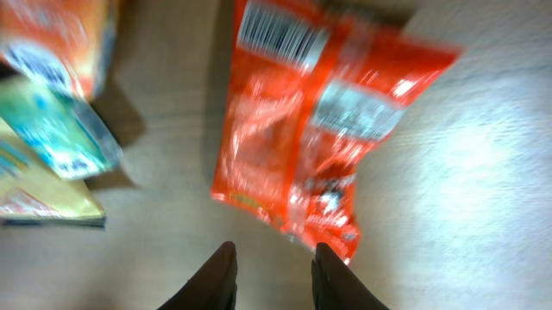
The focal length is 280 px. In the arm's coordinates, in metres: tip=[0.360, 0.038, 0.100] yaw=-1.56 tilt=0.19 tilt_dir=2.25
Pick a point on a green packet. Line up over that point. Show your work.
Green packet: pixel (54, 120)
Spot straight below the gripper: (294, 145)
Offset right in the image ≈ -0.158 m
Offset up in the image ≈ 0.003 m
Image right, in the arm's axes = (cos(yaw), sin(yaw)) = (cos(-1.56), sin(-1.56)) = (0.011, -1.000)
Image up, in the arm's axes = (-sin(yaw), cos(yaw)) = (1.000, 0.011)
Move = offset right * image right + offset up * image up = -0.158 * (0.011, -1.000) + 0.003 * (1.000, 0.011) = (0.001, 0.158) m
New position = tip + move = (0.360, 0.038) + (0.001, 0.158) = (0.361, 0.196) m
Length of the move = sqrt(0.001^2 + 0.158^2) = 0.158 m
Lined up before the move (within 0.02 m)? 0.158 >= 0.02, so no
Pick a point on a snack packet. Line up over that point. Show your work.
Snack packet: pixel (40, 198)
Spot straight below the gripper: (294, 145)
Offset right in the image ≈ -0.189 m
Offset up in the image ≈ -0.059 m
Image right, in the arm's axes = (cos(yaw), sin(yaw)) = (cos(-1.56), sin(-1.56)) = (0.011, -1.000)
Image up, in the arm's axes = (-sin(yaw), cos(yaw)) = (1.000, 0.011)
Move = offset right * image right + offset up * image up = -0.189 * (0.011, -1.000) + (-0.059) * (1.000, 0.011) = (-0.061, 0.188) m
New position = tip + move = (0.360, 0.038) + (-0.061, 0.188) = (0.299, 0.226) m
Length of the move = sqrt((-0.061)^2 + 0.188^2) = 0.198 m
Lined up before the move (within 0.02 m)? 0.198 >= 0.02, so no
